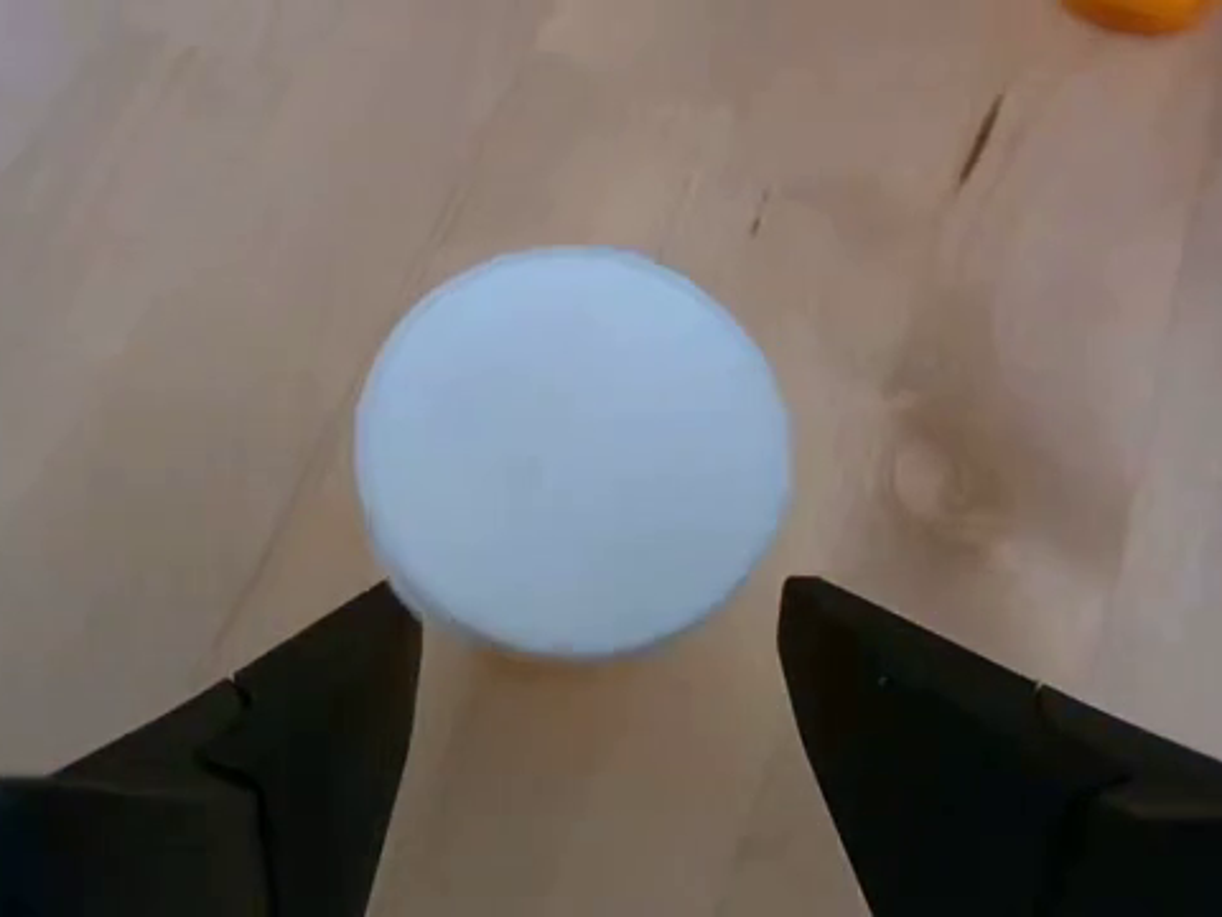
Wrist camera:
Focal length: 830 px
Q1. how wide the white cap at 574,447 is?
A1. 1.8 in.

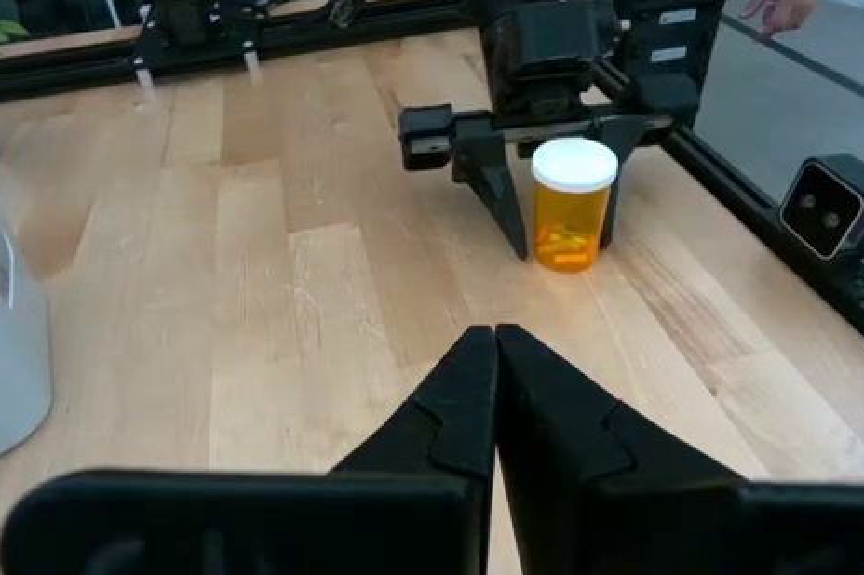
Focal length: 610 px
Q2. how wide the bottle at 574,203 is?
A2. 1.6 in.

